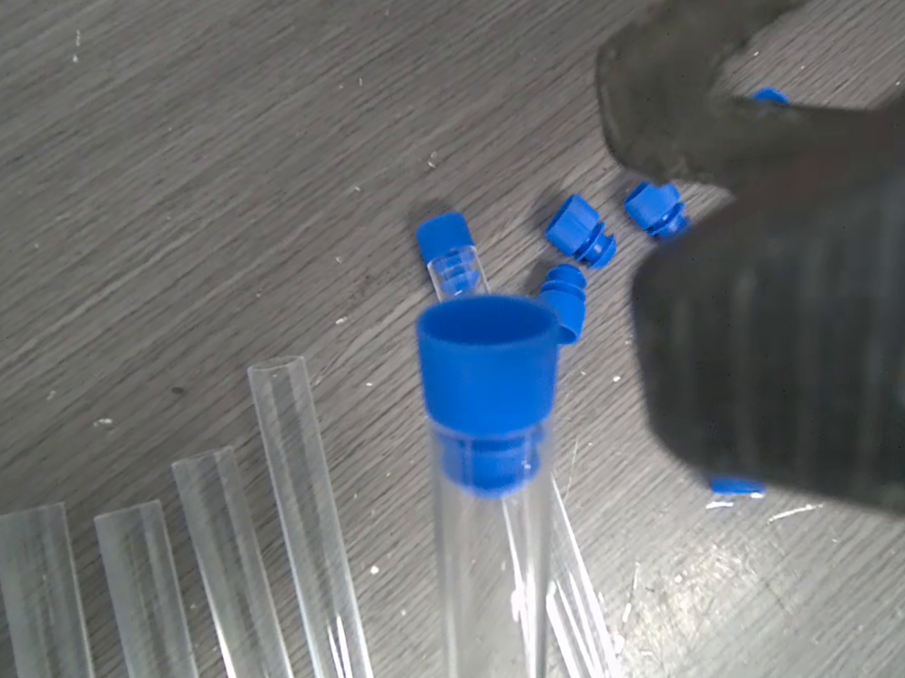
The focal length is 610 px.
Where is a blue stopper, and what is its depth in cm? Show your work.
Position in the image: (582, 240)
Edge pixels: (557, 213), (612, 258)
Size in pixels = sqrt((612 - 557)^2 + (258 - 213)^2) = 71 px
Actual size ≈ 2.1 cm
Distance = focal length * actual size / size in pixels = 610 * 2.1 / 71 = 18.0 cm
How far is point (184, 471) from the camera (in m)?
0.169
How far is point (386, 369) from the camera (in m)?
0.181
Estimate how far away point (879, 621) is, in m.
0.203
